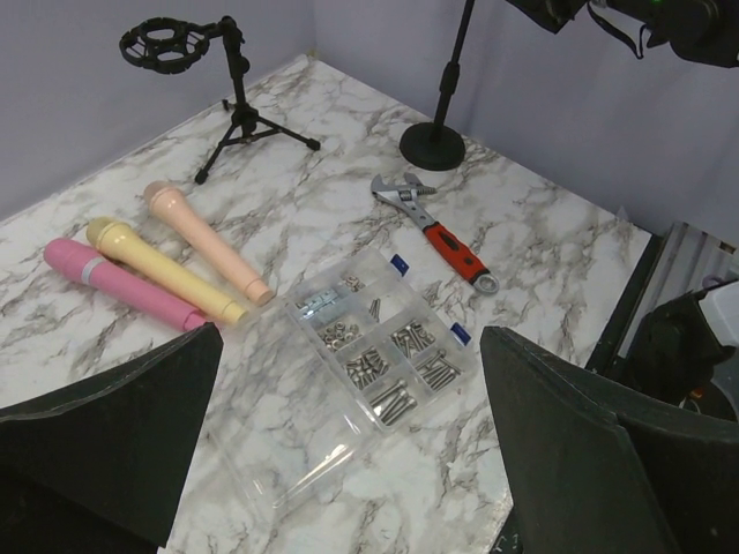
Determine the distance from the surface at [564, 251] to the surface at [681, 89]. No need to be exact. In the real scene, the surface at [564, 251] and the surface at [681, 89] are separated by 256 millimeters, point to point.
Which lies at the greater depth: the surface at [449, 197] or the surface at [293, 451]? Between the surface at [293, 451] and the surface at [449, 197], the one that lies farther from the camera is the surface at [449, 197].
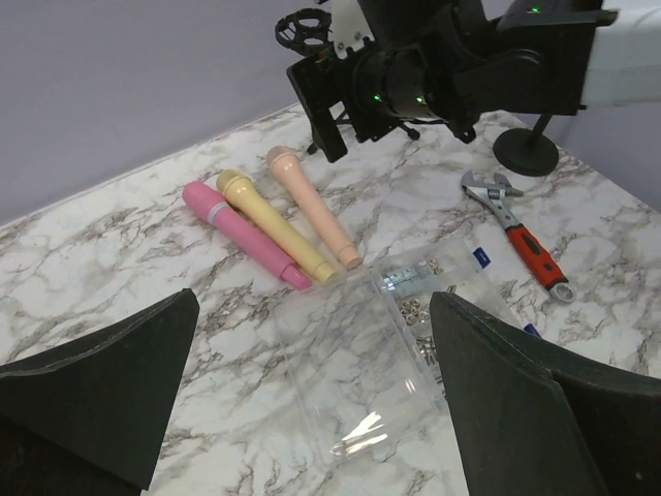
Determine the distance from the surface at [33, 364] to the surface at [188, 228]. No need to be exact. In the real scene, the surface at [33, 364] and the surface at [188, 228] are separated by 529 millimeters, point to point.
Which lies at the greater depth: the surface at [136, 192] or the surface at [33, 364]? Between the surface at [33, 364] and the surface at [136, 192], the one that lies farther from the camera is the surface at [136, 192].
